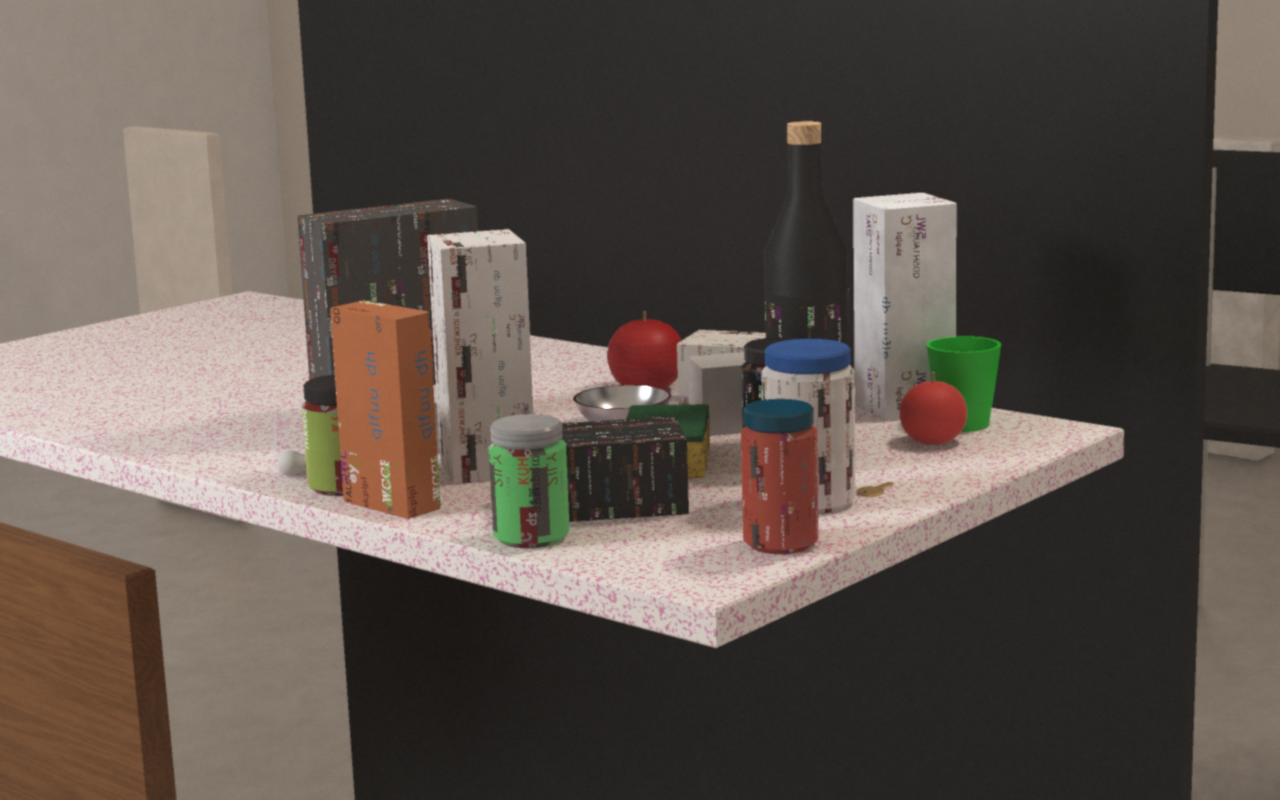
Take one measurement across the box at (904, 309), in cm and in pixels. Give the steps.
True span ≈ 19.3 cm
Edge pixels: (904, 194), (904, 394)
Span in the image = 394 − 194 = 200 px
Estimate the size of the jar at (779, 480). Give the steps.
True span ≈ 12.0 cm
Edge pixels: (778, 399), (780, 553)
Span in the image = √((780 − 778)² + (553 − 399)²) = 154 px
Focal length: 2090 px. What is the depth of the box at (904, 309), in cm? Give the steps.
Depth = focal length × true span / span in the image = 2090 × 19.3 / 200 = 201.7 cm
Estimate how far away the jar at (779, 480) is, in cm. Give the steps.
Depth = focal length × true span / span in the image = 2090 × 12.0 / 154 = 162.9 cm
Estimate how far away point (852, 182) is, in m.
2.28
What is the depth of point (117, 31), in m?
5.89
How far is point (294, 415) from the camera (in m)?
2.13
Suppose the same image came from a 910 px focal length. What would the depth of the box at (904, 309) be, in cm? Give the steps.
Depth = focal length × true span / span in the image = 910 × 19.3 / 200 = 87.8 cm
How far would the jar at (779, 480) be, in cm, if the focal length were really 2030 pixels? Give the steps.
Depth = focal length × true span / span in the image = 2030 × 12.0 / 154 = 158.2 cm
